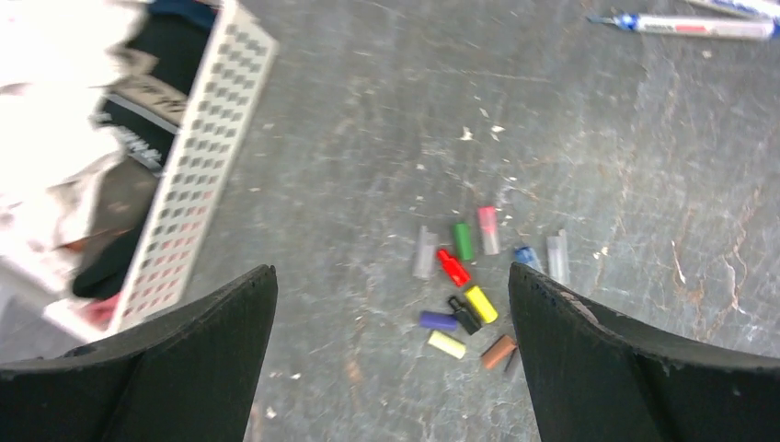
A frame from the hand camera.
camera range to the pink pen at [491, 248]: 32 centimeters.
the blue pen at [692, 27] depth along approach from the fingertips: 21 centimeters.
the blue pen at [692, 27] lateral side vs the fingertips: Right.
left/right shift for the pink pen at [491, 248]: Right 8 centimeters.
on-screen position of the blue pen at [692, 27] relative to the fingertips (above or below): Above.
